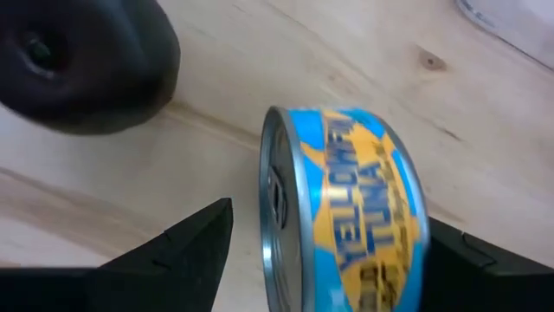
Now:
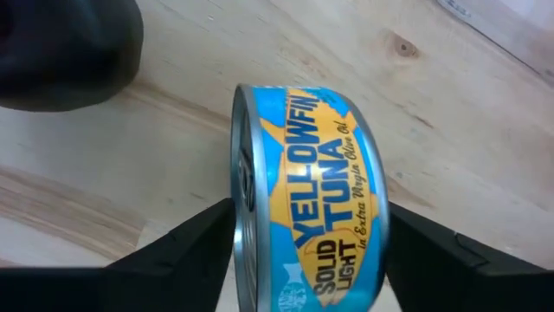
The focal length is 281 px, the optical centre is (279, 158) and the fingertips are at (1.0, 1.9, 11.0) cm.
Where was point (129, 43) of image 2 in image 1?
[169, 70]
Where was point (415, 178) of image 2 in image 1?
[444, 192]
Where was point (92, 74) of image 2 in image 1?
[135, 99]
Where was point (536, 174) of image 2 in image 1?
out of view
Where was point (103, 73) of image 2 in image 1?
[146, 98]
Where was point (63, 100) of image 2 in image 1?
[109, 124]
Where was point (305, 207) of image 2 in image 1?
[348, 232]
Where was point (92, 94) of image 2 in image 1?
[136, 116]
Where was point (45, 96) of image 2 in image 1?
[93, 120]
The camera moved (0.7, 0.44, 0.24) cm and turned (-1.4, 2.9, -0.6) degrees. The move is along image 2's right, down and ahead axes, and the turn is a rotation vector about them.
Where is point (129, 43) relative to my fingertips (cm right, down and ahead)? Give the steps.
Match in image 1: (169, 70)
Lens distortion: small
With the camera's turn undone = (169, 70) rotated by (1.4, -2.9, 0.6) degrees = (152, 59)
Parallax in x = 152 - 129 = 23 px
Pixels from centre = 152 - 279 = -127 px
Depth = (focal length * move right - pixels from centre * move ahead) / parallax = (281 * 0.7 - (-127) * 0.24) / 23 = (196.7 - (-30.48)) / 23 = 227.18 / 23 = 9.9 cm
Right of the camera = (x - centre x) * depth / focal length = (129 - 279) * 9.9 / 281 = -5.3 cm
Down from the camera = (y - centre y) * depth / focal length = (43 - 158) * 9.9 / 281 = -4.1 cm
From the fingertips = (right, down, depth) - fingertips = (-5.3, -4.1, 9.9) - (1.0, 1.9, 11.0) = (-6.3, -6.0, -1.1) cm
Between the fingers? no
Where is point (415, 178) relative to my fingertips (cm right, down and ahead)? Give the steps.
Match in image 1: (444, 192)
Lens distortion: small
With the camera's turn undone = (444, 192) rotated by (1.4, -2.9, 0.6) degrees = (425, 186)
Parallax in x = 425 - 415 = 10 px
Pixels from centre = 425 - 279 = 146 px
Depth = (focal length * move right - pixels from centre * move ahead) / parallax = (281 * 0.7 - 146 * 0.24) / 10 = (196.7 - 35.04) / 10 = 161.66 / 10 = 16.2 cm
Right of the camera = (x - centre x) * depth / focal length = (415 - 279) * 16.2 / 281 = 7.8 cm
Down from the camera = (y - centre y) * depth / focal length = (178 - 158) * 16.2 / 281 = 1.2 cm
From the fingertips = (right, down, depth) - fingertips = (7.8, 1.2, 16.2) - (1.0, 1.9, 11.0) = (6.8, -0.7, 5.2) cm
Between the fingers? no
